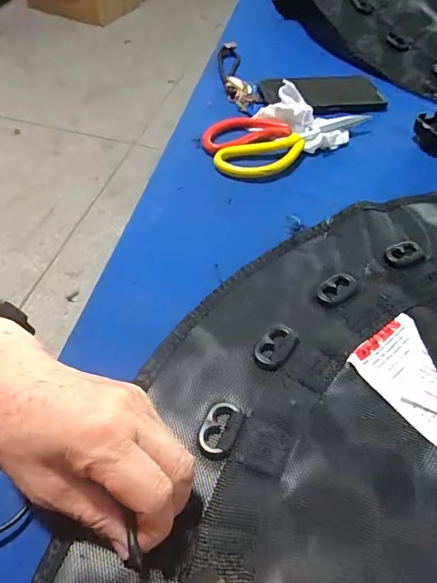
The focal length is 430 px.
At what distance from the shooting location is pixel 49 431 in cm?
21.2

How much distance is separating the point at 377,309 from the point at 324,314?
48mm

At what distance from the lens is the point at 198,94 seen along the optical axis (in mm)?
599

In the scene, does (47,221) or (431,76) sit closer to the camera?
(431,76)

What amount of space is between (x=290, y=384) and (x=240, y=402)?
41 mm

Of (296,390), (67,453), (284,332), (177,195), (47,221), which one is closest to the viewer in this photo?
(67,453)

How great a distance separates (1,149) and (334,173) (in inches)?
69.42

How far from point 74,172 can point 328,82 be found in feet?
4.20

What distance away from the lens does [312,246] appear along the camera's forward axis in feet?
1.36

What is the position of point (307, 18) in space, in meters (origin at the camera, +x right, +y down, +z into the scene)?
(0.153, -0.459, 0.780)

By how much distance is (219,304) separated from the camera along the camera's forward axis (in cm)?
36.6

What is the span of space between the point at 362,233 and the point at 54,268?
3.774 feet

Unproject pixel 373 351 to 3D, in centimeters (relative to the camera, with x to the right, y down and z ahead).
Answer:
(12.5, 5.0, 34.0)

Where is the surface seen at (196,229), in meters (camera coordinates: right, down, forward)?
(-0.021, -0.059, 0.436)

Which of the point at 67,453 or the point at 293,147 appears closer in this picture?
the point at 67,453

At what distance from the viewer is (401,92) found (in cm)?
65.5

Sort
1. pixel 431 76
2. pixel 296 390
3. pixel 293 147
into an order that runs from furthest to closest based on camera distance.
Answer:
pixel 431 76
pixel 293 147
pixel 296 390

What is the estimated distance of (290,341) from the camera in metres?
0.34

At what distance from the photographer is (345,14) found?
732 millimetres

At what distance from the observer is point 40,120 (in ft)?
6.35

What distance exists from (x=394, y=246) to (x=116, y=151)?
1602 millimetres

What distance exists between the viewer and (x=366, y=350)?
0.34 m

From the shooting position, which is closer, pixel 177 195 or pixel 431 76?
pixel 177 195
